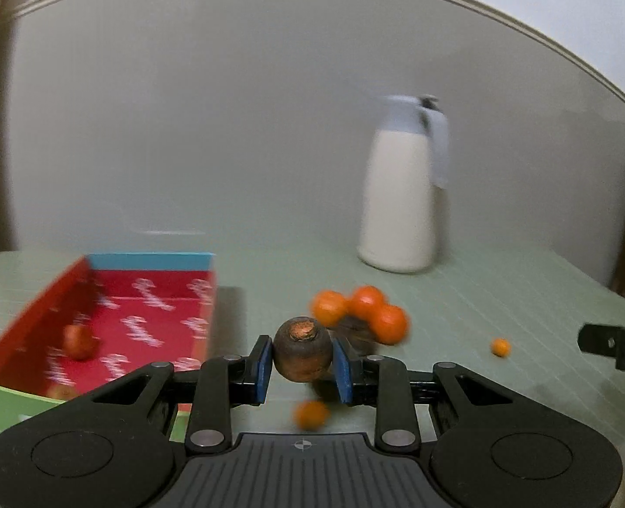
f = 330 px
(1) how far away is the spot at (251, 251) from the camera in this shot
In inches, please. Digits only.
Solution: 20.8
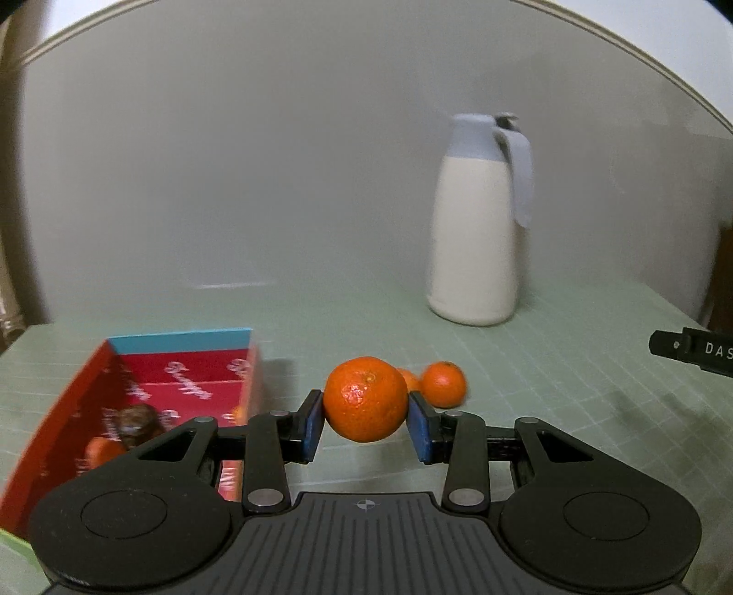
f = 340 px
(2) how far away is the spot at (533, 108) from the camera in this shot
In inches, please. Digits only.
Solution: 17.2
